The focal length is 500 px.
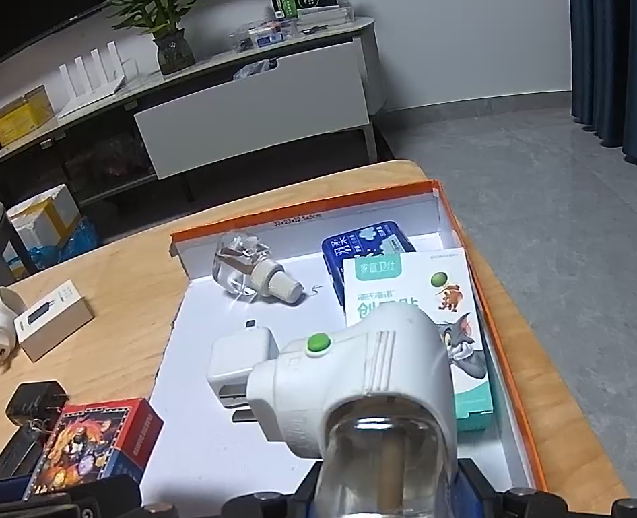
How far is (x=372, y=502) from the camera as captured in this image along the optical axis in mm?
99

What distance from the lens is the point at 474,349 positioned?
242 millimetres

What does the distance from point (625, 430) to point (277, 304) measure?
0.566m

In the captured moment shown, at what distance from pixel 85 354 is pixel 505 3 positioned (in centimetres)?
167.3

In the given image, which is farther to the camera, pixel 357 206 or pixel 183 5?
pixel 183 5

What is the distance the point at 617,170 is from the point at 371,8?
0.933 metres

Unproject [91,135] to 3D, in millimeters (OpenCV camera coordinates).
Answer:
(-693, -396, 1395)

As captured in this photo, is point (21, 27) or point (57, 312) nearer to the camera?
point (57, 312)

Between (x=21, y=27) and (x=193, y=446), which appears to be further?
(x=21, y=27)

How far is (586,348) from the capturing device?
753 millimetres

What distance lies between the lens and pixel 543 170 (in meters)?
1.323

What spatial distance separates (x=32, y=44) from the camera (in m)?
1.475

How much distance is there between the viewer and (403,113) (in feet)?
5.766

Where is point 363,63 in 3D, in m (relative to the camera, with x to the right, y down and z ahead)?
(0.103, -0.520, 1.260)

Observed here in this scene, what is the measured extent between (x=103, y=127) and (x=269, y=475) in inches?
54.86

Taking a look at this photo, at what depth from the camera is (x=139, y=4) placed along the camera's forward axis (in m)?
1.274

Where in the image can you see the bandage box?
(421, 298)

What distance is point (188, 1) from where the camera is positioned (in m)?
1.362
